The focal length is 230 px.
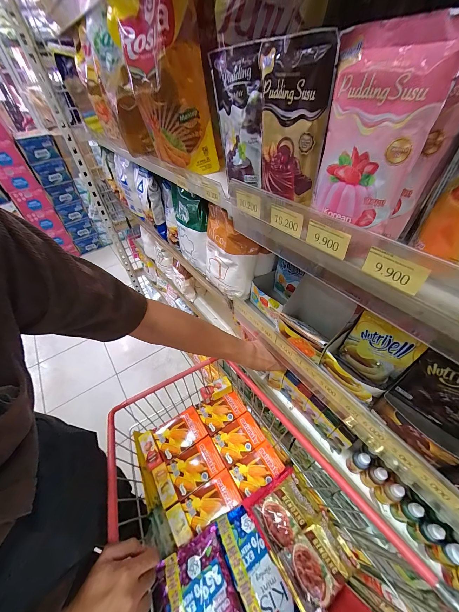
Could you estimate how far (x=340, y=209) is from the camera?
0.23m

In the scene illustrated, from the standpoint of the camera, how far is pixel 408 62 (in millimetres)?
157

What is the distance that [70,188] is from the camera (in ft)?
7.49

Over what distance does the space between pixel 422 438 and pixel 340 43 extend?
426 mm

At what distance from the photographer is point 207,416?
677 mm

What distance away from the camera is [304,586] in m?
0.41

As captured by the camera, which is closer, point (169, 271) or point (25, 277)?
point (25, 277)

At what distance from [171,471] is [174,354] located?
1.03 meters

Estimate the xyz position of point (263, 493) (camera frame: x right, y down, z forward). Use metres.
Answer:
(0.077, 0.426, 0.532)

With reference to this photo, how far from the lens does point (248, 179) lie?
0.33 m

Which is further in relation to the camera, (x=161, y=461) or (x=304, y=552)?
(x=161, y=461)

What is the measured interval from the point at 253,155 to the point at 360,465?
1.908 feet

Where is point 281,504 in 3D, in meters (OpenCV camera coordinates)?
(0.110, 0.421, 0.498)

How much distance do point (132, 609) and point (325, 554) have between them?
36.0 cm

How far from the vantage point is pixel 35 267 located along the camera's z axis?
0.753ft

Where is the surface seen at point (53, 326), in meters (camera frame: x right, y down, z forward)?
(-0.202, 0.024, 0.269)

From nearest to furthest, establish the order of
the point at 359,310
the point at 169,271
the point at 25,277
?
the point at 25,277
the point at 359,310
the point at 169,271

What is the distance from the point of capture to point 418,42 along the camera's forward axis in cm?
15.1

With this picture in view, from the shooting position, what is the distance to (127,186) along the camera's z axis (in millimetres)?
818

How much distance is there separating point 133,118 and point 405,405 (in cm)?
76.1

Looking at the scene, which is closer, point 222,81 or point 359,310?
point 222,81

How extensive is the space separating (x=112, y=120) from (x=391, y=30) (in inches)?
30.66

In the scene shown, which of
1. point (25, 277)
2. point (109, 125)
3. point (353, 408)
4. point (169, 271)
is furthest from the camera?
point (169, 271)
